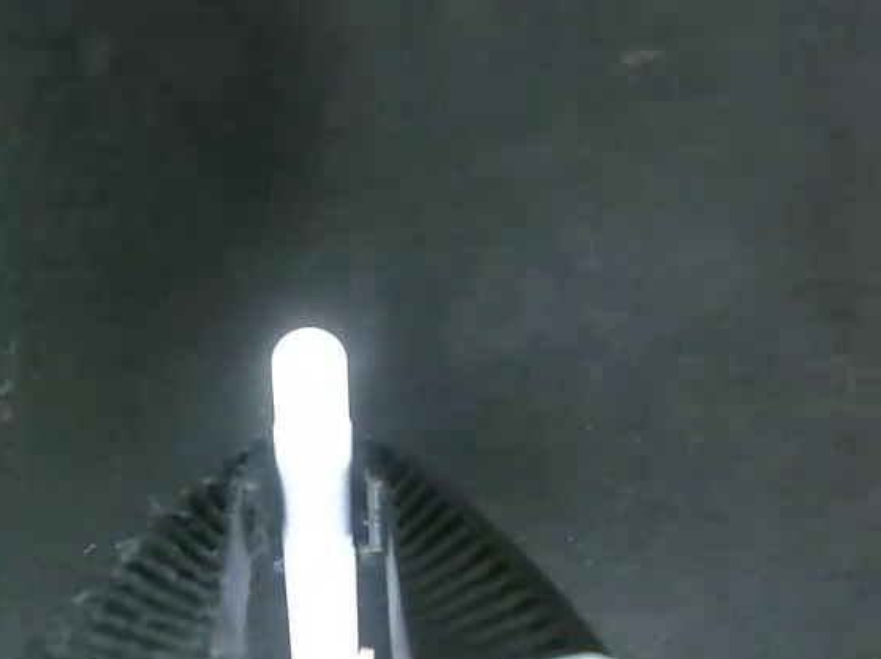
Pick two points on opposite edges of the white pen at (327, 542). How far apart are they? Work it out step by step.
Physical span ≈ 1.2 cm
Edges: (284, 546), (352, 541)
Span in the image = √((352 - 284)² + (546 - 541)²) = 68 px
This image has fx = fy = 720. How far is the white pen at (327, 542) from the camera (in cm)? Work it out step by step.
Depth = focal length · physical span / span in the image = 720 · 1.2 / 68 = 12.7 cm
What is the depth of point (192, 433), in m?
0.144
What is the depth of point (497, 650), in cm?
8.7
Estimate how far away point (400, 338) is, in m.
0.135
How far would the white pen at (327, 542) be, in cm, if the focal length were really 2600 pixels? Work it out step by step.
Depth = focal length · physical span / span in the image = 2600 · 1.2 / 68 = 45.9 cm
